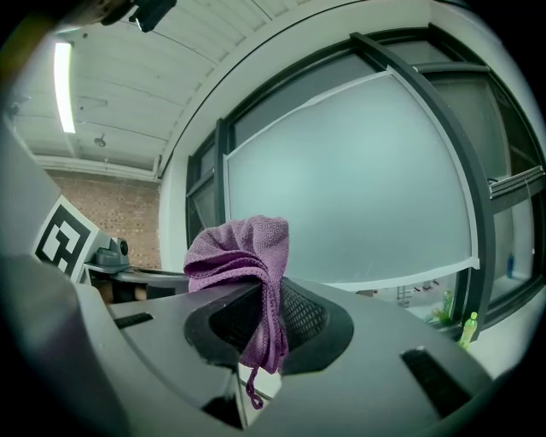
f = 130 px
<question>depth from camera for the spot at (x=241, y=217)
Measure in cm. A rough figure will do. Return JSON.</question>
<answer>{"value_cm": 106}</answer>
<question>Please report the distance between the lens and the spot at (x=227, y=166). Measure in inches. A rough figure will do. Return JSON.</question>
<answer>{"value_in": 48}</answer>
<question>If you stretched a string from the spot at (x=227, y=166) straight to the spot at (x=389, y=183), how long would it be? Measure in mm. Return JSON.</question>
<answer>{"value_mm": 1298}</answer>
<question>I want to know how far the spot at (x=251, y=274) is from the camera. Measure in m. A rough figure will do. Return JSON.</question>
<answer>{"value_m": 0.09}</answer>
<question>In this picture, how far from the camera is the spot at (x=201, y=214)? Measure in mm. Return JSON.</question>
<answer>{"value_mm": 1518}</answer>
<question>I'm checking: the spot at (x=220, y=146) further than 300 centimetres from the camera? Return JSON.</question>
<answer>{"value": false}</answer>
